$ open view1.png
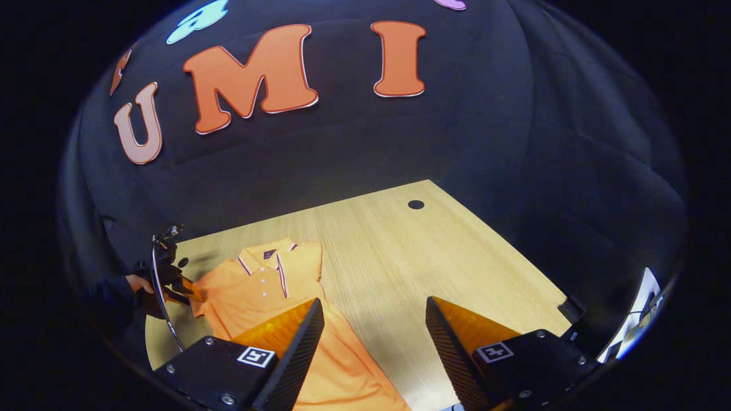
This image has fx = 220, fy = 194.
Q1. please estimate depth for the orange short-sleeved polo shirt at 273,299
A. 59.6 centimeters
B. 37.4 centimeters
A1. B.

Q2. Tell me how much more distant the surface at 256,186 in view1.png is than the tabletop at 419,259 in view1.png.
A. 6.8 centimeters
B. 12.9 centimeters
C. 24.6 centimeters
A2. B.

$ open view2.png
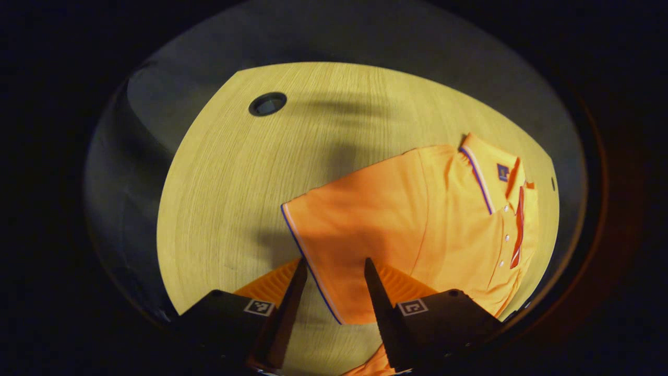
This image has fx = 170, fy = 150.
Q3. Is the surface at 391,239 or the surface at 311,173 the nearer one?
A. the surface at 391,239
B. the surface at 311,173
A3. A.

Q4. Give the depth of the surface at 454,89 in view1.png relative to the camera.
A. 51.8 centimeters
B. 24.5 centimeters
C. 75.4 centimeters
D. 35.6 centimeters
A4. A.

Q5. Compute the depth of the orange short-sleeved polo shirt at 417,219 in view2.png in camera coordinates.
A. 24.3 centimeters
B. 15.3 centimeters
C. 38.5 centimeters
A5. B.

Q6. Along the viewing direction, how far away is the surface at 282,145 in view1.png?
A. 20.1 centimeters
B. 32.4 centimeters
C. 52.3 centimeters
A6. C.

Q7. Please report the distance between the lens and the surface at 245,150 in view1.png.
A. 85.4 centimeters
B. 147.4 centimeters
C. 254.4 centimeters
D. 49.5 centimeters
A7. D.

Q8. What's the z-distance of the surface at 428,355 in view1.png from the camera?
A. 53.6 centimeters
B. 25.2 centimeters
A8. B.

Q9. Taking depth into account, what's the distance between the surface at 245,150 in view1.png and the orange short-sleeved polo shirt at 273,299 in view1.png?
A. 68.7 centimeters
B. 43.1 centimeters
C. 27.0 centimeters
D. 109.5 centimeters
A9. B.

